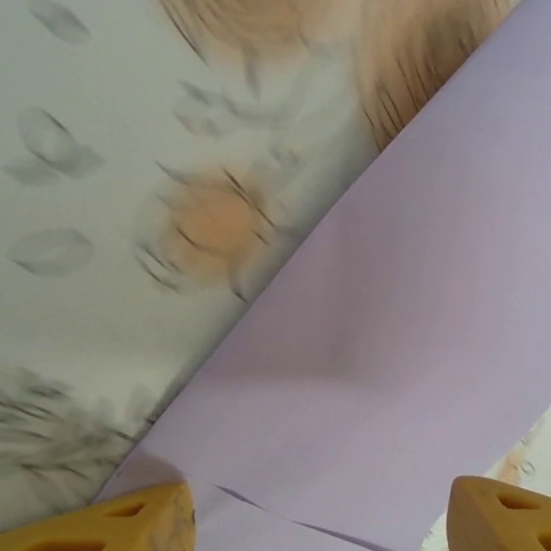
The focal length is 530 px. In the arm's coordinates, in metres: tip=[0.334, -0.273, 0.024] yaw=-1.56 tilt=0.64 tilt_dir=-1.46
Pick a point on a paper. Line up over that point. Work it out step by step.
Paper: at (421, 351)
Going straight down, the gripper lands at: (282, 471)
Offset right in the picture: about 0.034 m
Offset up in the picture: about 0.017 m
Picture right, in the arm's axes = (cos(yaw), sin(yaw)) = (cos(-1.56), sin(-1.56)) = (0.011, -1.000)
Picture up, in the arm's axes = (-sin(yaw), cos(yaw)) = (1.000, 0.011)
Move = offset right * picture right + offset up * picture up = 0.034 * (0.011, -1.000) + 0.017 * (1.000, 0.011) = (0.017, -0.034) m
Goal = tip + move = (0.334, -0.273) + (0.017, -0.034) = (0.351, -0.307) m
Distance to move = sqrt(0.017^2 + (-0.034)^2) = 0.038 m
Lined up before moving (within 0.02 m)? 0.038 >= 0.02, so no
